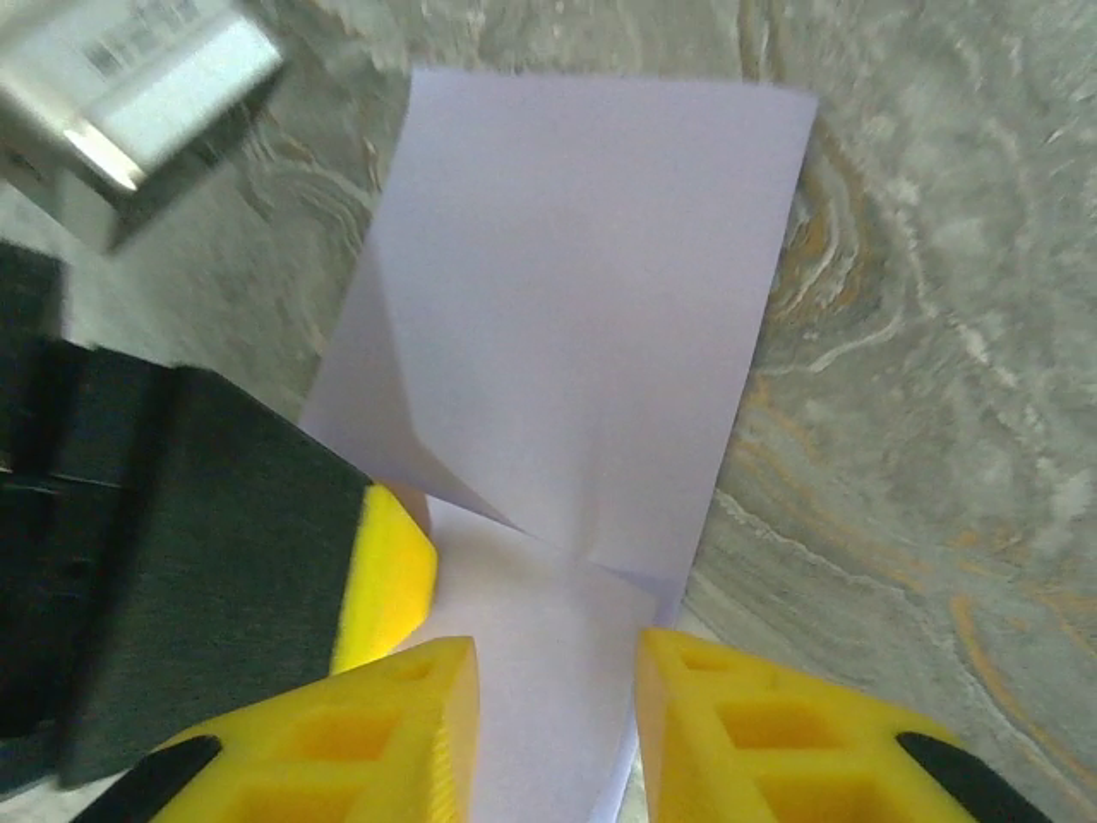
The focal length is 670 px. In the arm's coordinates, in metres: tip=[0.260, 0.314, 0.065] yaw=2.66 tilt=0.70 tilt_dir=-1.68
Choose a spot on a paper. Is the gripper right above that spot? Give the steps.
Paper: at (585, 290)
Going straight down, the gripper lands at: (624, 627)
Gap right in the image ≈ -0.005 m
Gap up in the image ≈ 0.073 m
Image right, in the arm's axes = (cos(yaw), sin(yaw)) = (cos(2.66), sin(2.66)) = (-0.886, 0.463)
Image up, in the arm's axes = (-sin(yaw), cos(yaw)) = (-0.463, -0.886)
Move = gap right × image right + gap up × image up = -0.005 × (-0.886, 0.463) + 0.073 × (-0.463, -0.886) = (-0.029, -0.067) m
New position = tip + move = (0.260, 0.314) + (-0.029, -0.067) = (0.231, 0.247) m
Distance to move = √((-0.029)² + (-0.067)²) = 0.073 m
Lined up (within 0.02 m)? 0.073 ≥ 0.02, so no
